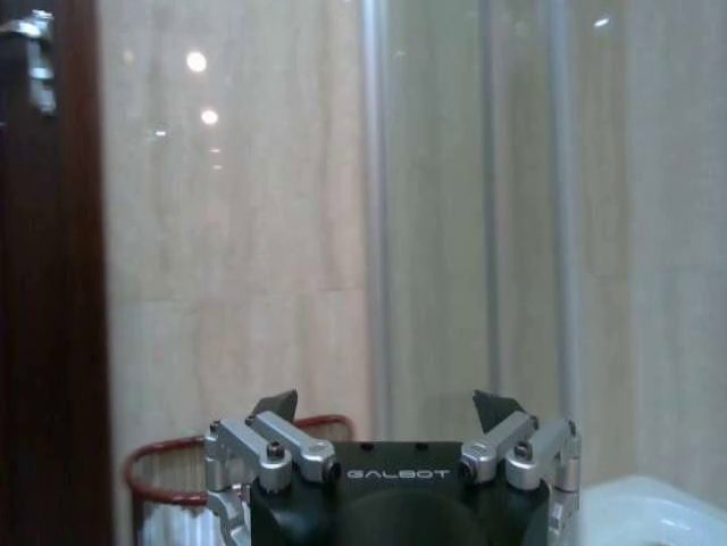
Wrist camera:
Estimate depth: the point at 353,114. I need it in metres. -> 0.766 m
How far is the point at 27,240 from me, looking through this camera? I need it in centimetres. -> 69.5 cm
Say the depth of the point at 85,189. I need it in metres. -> 0.637 m
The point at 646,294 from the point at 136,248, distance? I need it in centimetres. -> 123.0 cm
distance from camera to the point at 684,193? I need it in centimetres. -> 91.8 cm
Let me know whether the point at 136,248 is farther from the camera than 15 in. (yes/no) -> yes
